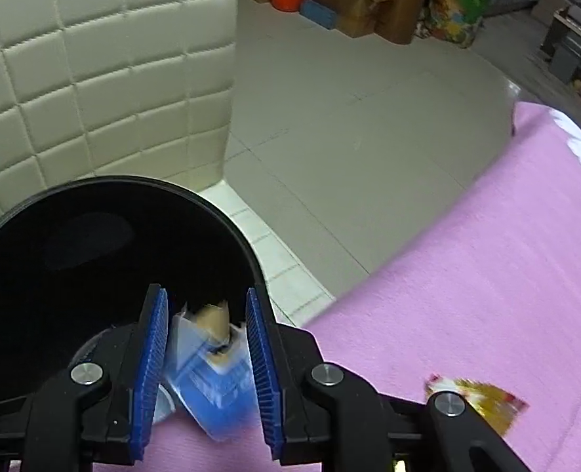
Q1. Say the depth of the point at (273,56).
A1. 167.2 centimeters

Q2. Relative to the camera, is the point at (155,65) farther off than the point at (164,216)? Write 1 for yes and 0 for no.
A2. 1

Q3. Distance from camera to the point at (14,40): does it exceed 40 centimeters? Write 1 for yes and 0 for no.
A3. 0

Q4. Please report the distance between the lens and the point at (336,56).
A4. 175.6 centimeters

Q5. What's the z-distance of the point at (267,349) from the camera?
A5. 9.1 centimeters

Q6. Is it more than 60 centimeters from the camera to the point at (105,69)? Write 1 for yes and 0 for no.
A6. 0

